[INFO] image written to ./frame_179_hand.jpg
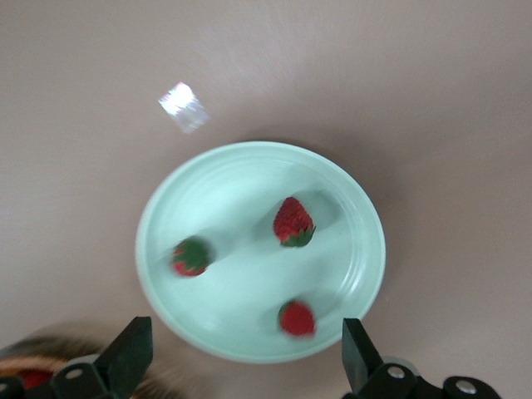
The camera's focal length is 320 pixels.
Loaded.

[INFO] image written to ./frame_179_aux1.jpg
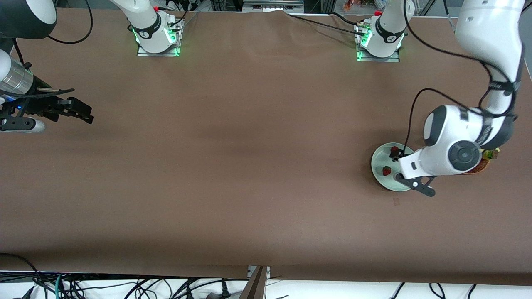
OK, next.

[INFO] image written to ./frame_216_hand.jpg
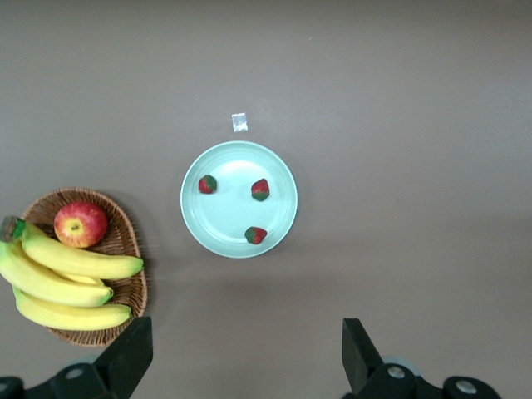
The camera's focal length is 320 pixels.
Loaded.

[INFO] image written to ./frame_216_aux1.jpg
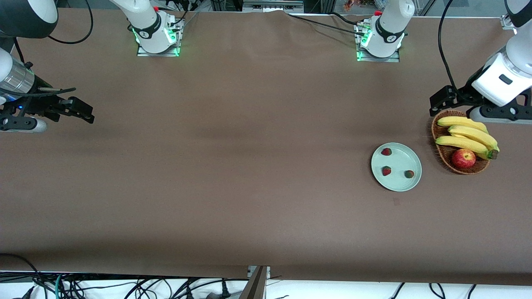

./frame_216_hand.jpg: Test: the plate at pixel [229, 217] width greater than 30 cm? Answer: no
